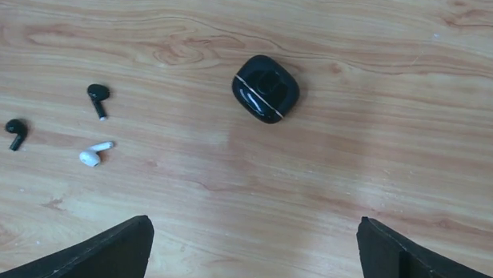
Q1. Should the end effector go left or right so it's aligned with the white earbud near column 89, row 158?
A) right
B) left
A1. B) left

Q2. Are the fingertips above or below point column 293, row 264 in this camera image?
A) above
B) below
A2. A) above

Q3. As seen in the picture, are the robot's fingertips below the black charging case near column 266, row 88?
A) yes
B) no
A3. A) yes

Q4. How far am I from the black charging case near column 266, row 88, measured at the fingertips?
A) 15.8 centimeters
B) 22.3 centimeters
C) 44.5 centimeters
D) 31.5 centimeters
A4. A) 15.8 centimeters

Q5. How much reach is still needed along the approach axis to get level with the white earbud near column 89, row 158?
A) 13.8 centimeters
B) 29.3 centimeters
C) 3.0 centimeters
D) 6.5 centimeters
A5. A) 13.8 centimeters

